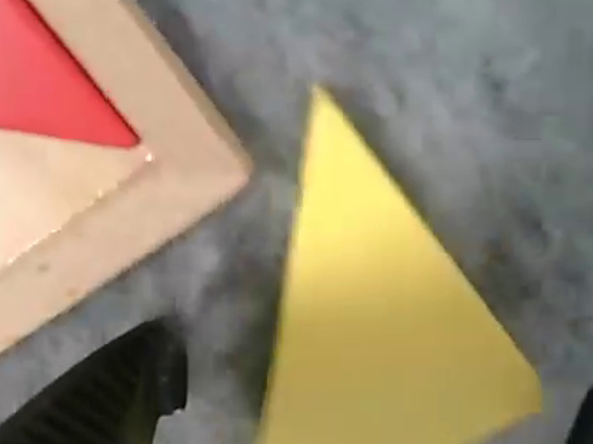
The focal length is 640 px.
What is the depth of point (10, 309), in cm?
10.3
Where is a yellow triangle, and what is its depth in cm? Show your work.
Location: (380, 331)
Opposite edges: (278, 319), (524, 359)
Apparent span = √((524 - 278)² + (359 - 319)²) = 249 px
True span ≈ 4.2 cm
Depth = focal length × true span / apparent span = 640 × 4.2 / 249 = 10.8 cm
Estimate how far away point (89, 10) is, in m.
0.085
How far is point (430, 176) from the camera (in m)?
0.104
